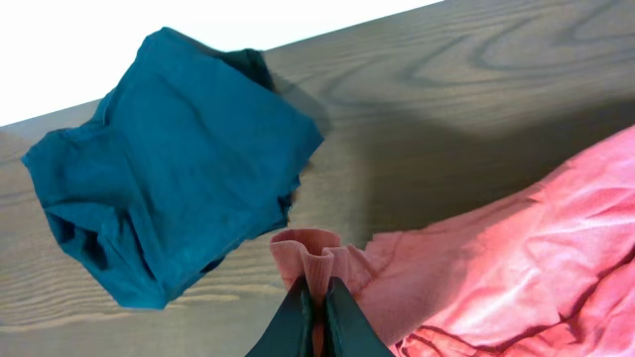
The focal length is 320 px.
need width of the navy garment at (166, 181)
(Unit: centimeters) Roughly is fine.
Approximately 32 centimeters.

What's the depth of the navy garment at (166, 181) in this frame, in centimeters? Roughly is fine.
Estimated at 36 centimeters.

